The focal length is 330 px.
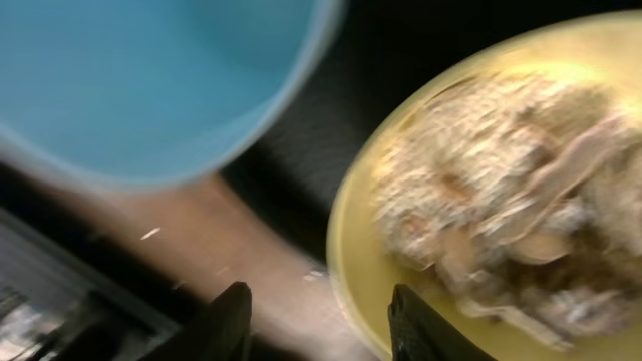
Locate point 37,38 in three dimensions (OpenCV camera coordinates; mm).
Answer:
(-127, -64, 146)

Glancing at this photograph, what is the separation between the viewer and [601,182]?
0.362ft

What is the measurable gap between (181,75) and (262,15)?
0.148 feet

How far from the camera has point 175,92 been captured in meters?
0.14

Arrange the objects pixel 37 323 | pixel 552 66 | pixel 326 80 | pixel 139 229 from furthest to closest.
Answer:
pixel 37 323 > pixel 139 229 > pixel 326 80 > pixel 552 66

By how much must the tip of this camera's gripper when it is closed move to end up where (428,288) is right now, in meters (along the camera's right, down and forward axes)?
(0.045, 0.009, 0.035)

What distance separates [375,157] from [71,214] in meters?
0.18

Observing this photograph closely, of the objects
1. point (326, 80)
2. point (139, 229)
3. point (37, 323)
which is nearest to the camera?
point (326, 80)

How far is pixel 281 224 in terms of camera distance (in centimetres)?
16.1

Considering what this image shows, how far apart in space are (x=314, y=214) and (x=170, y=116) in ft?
0.26

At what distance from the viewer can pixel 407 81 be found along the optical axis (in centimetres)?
12.4

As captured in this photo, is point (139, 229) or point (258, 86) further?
point (139, 229)

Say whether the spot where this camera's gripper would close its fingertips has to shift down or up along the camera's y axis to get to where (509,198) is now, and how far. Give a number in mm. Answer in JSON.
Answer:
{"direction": "up", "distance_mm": 28}

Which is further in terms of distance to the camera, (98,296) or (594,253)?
(98,296)

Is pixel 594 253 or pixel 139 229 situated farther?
pixel 139 229

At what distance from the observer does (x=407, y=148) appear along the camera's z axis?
121 mm

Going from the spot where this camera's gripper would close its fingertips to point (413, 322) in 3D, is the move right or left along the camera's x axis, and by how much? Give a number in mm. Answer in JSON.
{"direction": "right", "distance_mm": 21}

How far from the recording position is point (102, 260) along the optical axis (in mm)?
188

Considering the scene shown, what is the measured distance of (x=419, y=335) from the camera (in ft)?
0.23

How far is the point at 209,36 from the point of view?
13.2cm

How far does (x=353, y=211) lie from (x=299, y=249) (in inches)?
2.35

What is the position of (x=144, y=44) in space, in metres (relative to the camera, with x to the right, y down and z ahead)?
(-0.074, -0.058, 0.139)

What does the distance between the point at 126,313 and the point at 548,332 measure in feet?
0.69

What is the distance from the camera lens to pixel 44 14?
14.1cm

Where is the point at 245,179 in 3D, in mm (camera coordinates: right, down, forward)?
(-35, 0, 155)

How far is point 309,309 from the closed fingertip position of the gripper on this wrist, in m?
0.09

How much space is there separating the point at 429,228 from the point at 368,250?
0.03m
